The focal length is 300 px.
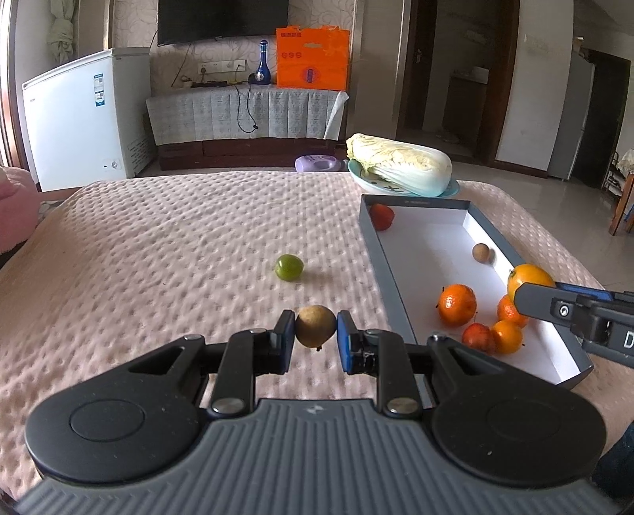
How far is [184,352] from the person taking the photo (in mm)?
85

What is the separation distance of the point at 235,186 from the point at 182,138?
4.804 feet

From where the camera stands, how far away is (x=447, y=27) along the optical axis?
8.016ft

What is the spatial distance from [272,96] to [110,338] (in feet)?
5.299

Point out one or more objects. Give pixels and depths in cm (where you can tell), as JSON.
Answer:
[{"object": "blue plate", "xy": [365, 180]}, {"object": "white freezer", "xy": [79, 115], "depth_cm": 119.1}, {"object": "reddish fruit", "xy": [478, 337], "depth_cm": 21.3}, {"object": "pink quilted bed", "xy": [178, 237], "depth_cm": 35.8}, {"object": "napa cabbage", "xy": [400, 164], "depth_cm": 46.6}, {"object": "orange carton", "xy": [312, 57], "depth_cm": 140.7}]

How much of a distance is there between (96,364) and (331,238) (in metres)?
0.303

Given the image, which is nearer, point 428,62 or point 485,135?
point 485,135

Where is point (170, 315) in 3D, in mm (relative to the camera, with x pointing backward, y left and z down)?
(-254, 140, 64)

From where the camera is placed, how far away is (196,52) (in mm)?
1628

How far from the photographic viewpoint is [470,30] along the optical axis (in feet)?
7.904

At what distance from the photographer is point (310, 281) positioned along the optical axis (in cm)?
30.9

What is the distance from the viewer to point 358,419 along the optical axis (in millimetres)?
56

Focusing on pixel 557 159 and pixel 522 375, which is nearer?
pixel 522 375

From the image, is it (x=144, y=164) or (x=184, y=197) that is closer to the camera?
(x=184, y=197)

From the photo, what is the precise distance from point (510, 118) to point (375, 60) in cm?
134.6

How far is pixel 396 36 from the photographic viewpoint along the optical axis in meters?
1.653

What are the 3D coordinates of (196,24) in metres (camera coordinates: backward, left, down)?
(-1.450, 0.809, -1.513)

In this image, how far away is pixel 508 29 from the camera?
5.116 feet
